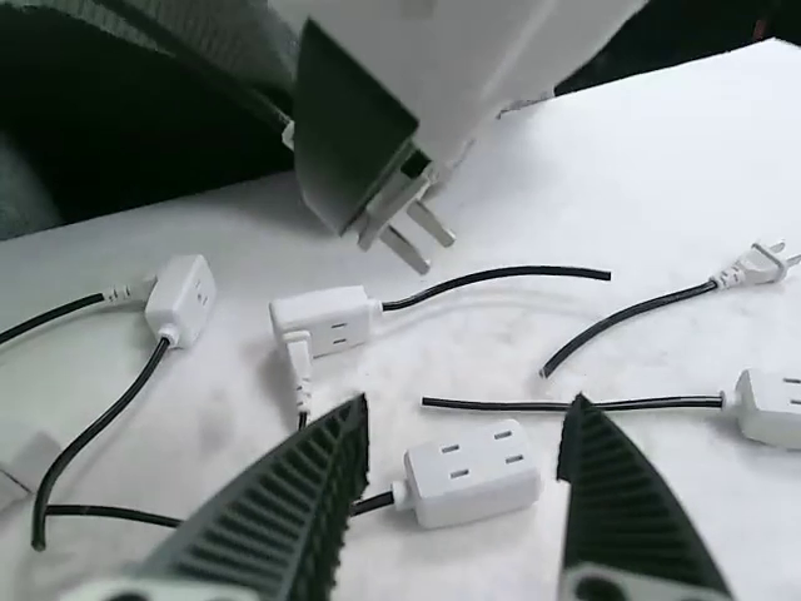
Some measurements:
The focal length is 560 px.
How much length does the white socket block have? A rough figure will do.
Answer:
2 in.
